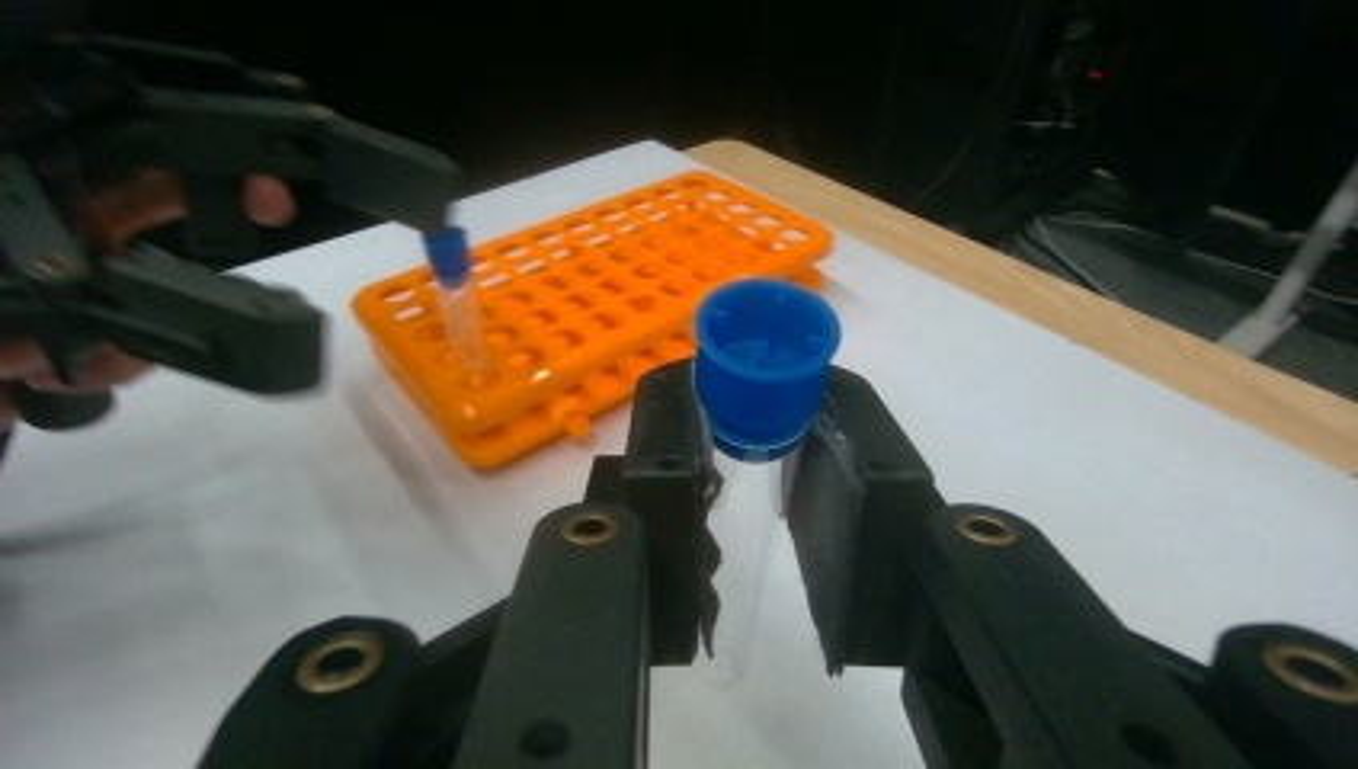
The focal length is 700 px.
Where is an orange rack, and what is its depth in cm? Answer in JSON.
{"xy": [613, 305], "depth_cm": 34.4}
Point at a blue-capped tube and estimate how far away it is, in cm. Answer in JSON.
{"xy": [763, 466], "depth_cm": 8.8}
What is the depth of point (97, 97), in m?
0.17
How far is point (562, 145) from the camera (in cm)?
130.2
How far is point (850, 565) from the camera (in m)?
0.08
